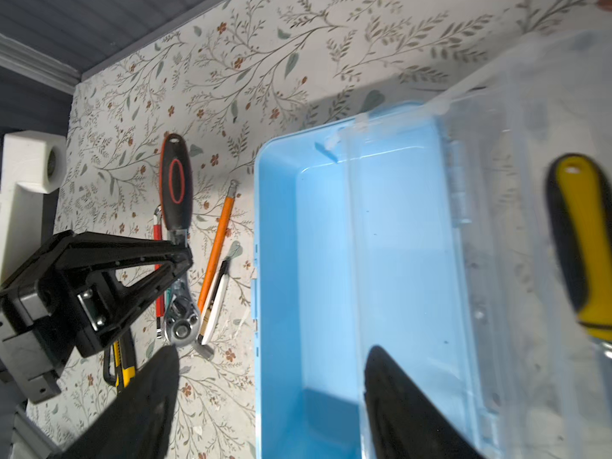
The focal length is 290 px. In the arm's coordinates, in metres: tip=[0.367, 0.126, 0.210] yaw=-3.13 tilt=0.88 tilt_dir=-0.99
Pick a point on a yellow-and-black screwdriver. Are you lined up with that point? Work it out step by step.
Yellow-and-black screwdriver: pixel (592, 250)
Going straight down, the gripper lands at: (390, 305)
Gap right in the picture ≈ 0.099 m
Gap up in the picture ≈ 0.034 m
Picture right, in the arm's axes = (cos(yaw), sin(yaw)) = (cos(-3.13), sin(-3.13)) = (-1.000, -0.012)
Picture up, in the arm's axes = (-sin(yaw), cos(yaw)) = (0.012, -1.000)
Move = gap right × picture right + gap up × picture up = 0.099 × (-1.000, -0.012) + 0.034 × (0.012, -1.000) = (-0.099, -0.035) m
Goal = tip + move = (0.367, 0.126) + (-0.099, -0.035) = (0.268, 0.091) m
Length of the move = √((-0.099)² + (-0.035)²) = 0.105 m
Lined up (within 0.02 m)? 0.105 ≥ 0.02, so no
